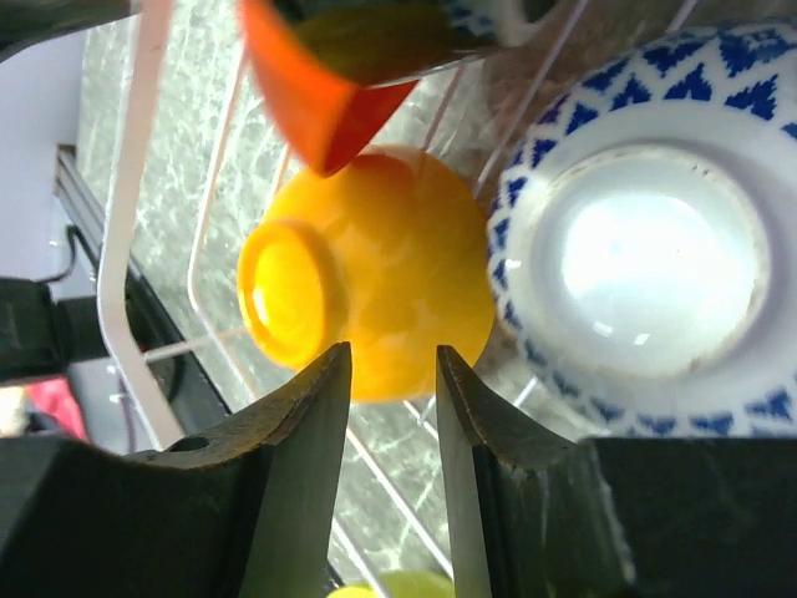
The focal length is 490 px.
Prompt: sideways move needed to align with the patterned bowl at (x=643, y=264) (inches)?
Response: That's 2.1 in to the right.

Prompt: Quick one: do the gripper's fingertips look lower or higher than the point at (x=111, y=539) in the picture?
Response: In the picture, the gripper's fingertips appear higher than the point at (x=111, y=539).

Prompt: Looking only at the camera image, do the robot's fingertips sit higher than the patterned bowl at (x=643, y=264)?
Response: No.

